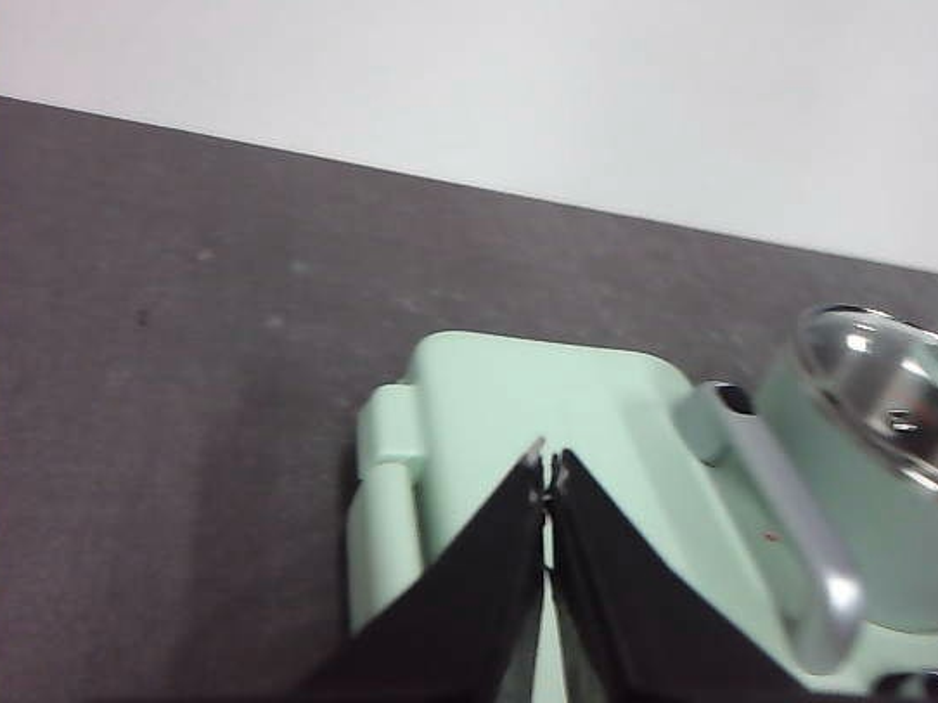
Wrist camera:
The distance from the fingertips to the lid located at column 918, row 392 is 328 mm.
